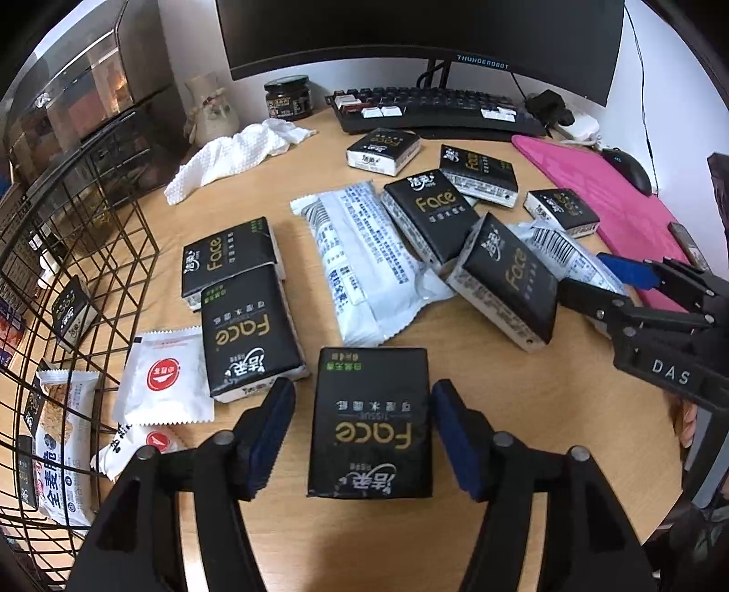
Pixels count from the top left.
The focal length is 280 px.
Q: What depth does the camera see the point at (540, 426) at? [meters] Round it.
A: 0.11 meters
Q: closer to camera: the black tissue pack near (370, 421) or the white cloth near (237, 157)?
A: the black tissue pack
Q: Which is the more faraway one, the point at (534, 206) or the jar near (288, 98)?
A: the jar near (288, 98)
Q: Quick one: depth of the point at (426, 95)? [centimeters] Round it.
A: 30 centimeters
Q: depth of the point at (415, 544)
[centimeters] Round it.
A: 9 centimeters
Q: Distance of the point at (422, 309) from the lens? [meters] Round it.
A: 0.15 meters
